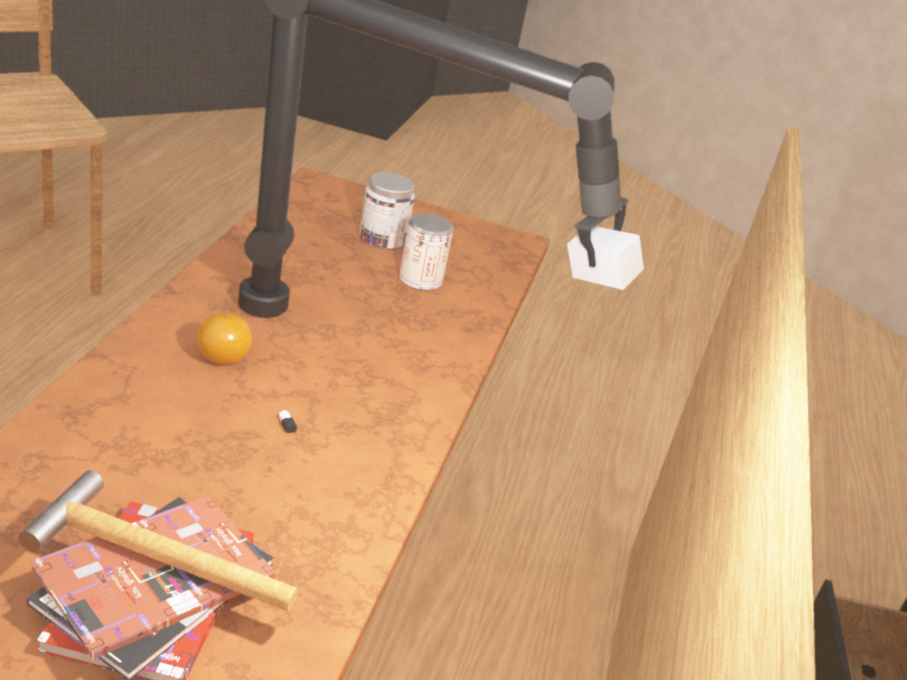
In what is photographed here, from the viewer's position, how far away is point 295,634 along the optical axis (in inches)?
43.49

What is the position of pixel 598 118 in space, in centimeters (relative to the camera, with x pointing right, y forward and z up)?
(18.7, 136.4, 28.5)

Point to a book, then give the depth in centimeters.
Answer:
(141, 586), 107.4 centimeters

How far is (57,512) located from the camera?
1.104 metres

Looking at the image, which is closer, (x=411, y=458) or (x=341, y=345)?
(x=411, y=458)

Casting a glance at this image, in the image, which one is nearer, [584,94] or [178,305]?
[584,94]

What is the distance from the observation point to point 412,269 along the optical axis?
5.703 ft

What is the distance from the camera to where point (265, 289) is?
5.208ft

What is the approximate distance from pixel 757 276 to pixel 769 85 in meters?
2.320

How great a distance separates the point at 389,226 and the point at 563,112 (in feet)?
9.458

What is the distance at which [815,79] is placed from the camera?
3535 mm

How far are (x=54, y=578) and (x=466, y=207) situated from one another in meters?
2.743

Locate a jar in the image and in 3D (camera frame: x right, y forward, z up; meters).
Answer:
(386, 211), at (-0.114, 1.810, 0.220)

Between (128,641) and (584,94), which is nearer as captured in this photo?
(128,641)

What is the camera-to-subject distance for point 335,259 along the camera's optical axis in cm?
179.5

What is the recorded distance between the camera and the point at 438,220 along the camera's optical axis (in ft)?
5.708

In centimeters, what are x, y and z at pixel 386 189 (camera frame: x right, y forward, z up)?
(-11.3, 179.6, 25.6)

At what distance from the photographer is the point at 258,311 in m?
1.589

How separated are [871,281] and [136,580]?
3.000 metres
